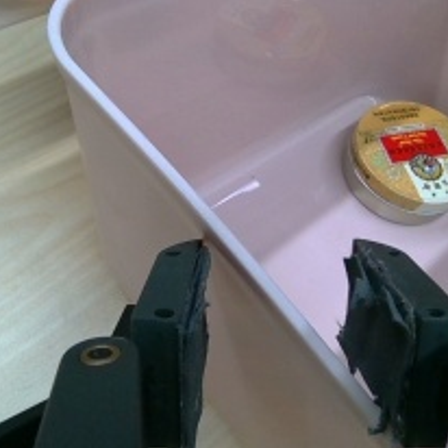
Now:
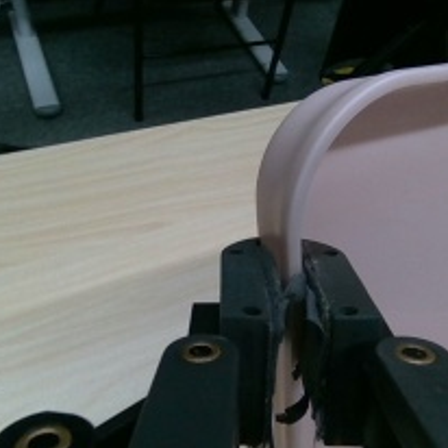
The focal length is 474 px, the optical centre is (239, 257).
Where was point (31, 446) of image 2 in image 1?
on the gripper
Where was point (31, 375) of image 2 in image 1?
out of view
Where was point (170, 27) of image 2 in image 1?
out of view
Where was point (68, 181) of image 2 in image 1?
out of view
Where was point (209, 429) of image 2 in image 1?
on the gripper
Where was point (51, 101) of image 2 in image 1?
out of view
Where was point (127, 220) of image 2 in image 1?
out of view
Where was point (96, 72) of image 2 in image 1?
out of view
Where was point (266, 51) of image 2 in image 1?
out of view
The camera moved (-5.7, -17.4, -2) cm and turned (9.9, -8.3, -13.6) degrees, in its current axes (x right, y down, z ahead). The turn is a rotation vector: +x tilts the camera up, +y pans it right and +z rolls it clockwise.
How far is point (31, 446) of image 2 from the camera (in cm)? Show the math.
Match in image 1: it moves with the camera, so can't triangulate
Depth ≈ 5.8 cm
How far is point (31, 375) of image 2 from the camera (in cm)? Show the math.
Match in image 1: out of view, so can't triangulate
Depth ≈ 30.6 cm
